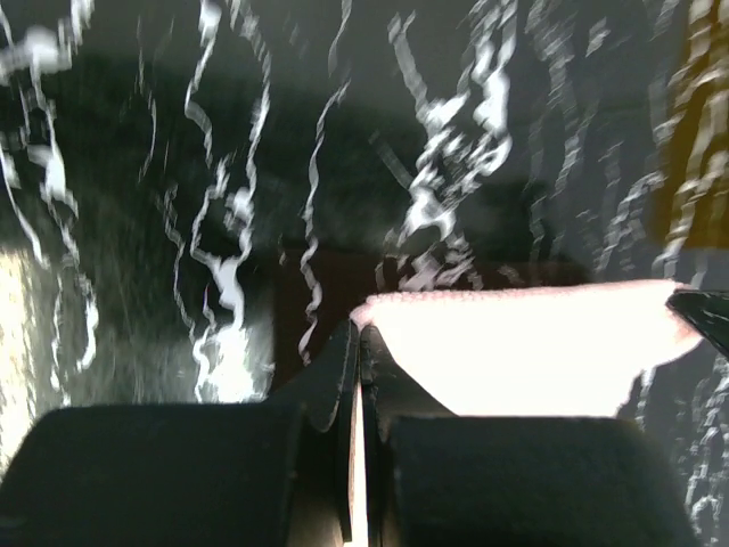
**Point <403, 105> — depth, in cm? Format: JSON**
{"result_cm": 20.7}

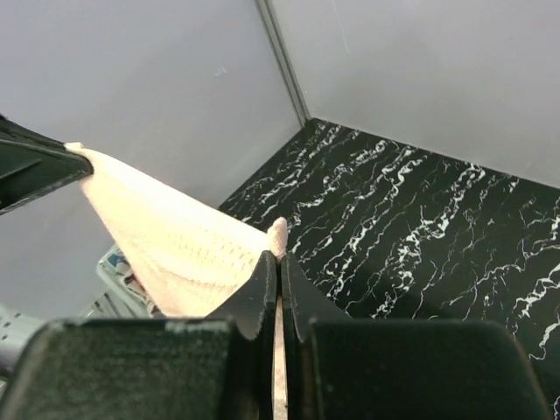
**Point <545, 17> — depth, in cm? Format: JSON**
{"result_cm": 48.5}

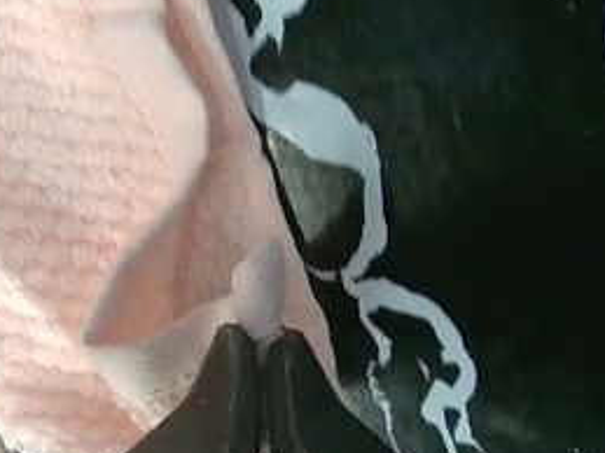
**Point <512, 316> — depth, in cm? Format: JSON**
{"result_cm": 15.8}

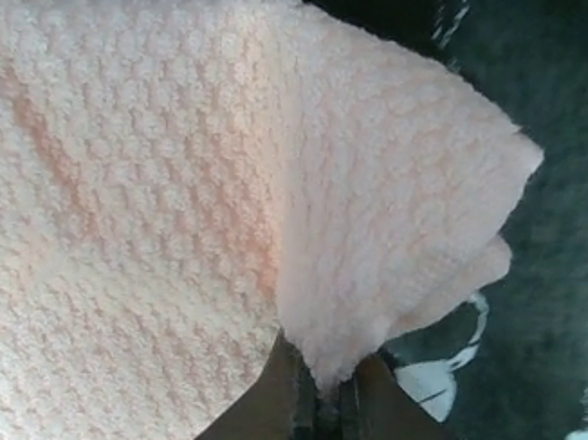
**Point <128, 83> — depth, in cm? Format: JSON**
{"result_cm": 13.9}

